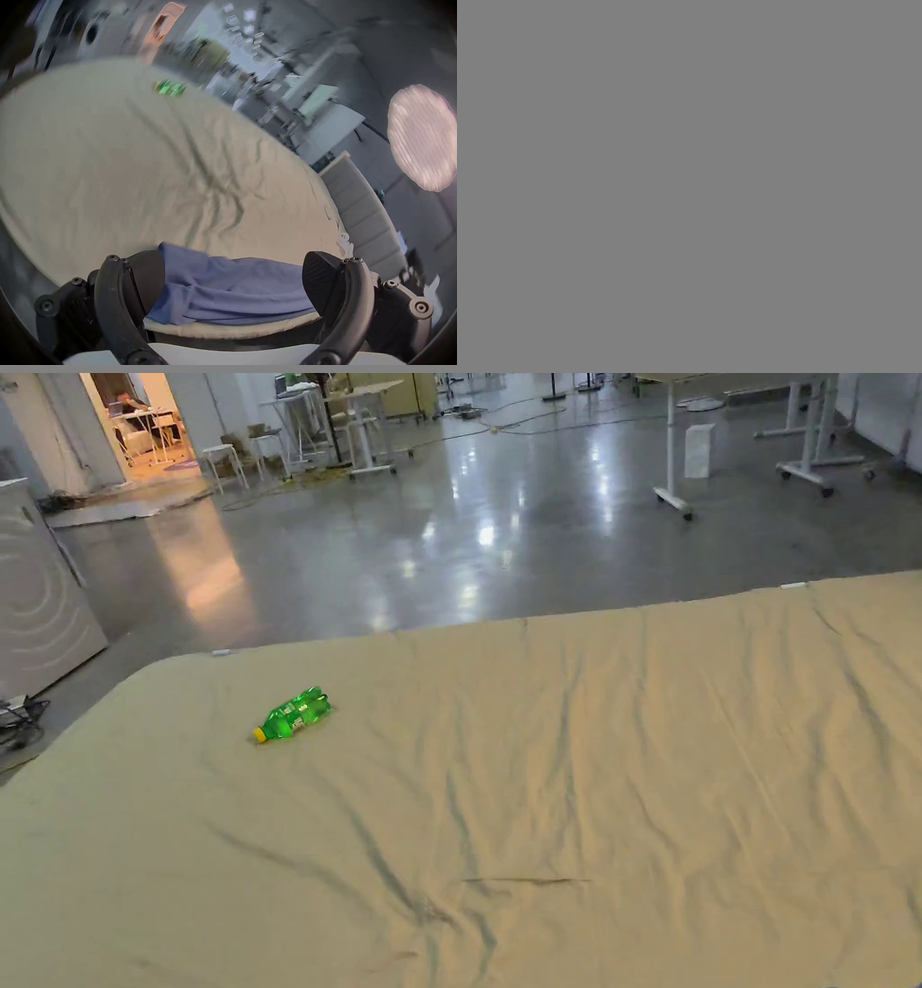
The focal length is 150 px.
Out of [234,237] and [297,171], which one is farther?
[297,171]

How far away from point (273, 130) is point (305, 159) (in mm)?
1162

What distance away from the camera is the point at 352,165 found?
3.327 feet

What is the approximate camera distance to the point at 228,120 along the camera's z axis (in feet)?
2.412

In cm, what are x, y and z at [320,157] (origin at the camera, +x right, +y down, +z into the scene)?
(188.9, -51.6, 267.9)

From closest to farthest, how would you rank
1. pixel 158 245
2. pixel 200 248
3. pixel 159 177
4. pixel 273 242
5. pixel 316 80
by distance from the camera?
pixel 158 245 < pixel 200 248 < pixel 159 177 < pixel 273 242 < pixel 316 80

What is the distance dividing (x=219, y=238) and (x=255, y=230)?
0.112 meters

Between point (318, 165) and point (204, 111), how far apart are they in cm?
299.0

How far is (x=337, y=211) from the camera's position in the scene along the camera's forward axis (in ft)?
3.198

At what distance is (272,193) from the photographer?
52.3 centimetres

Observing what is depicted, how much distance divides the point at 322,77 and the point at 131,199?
6.867 meters

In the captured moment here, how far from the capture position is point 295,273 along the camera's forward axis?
1.083 feet

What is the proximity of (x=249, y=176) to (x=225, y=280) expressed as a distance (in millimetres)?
341

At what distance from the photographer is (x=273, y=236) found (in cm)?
39.1

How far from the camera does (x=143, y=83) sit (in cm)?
50.5

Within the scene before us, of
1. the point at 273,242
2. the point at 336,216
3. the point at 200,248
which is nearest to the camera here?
the point at 200,248

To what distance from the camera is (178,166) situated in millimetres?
342

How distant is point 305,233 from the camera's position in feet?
1.659

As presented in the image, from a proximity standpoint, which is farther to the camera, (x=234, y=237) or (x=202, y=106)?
(x=202, y=106)

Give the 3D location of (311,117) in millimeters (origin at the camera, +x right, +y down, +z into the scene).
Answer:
(2204, -1743, 3359)

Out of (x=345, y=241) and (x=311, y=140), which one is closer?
(x=345, y=241)

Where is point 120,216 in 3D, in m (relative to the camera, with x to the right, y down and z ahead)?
(-0.174, 0.054, 0.198)

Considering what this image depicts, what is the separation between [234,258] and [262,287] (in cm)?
9.2
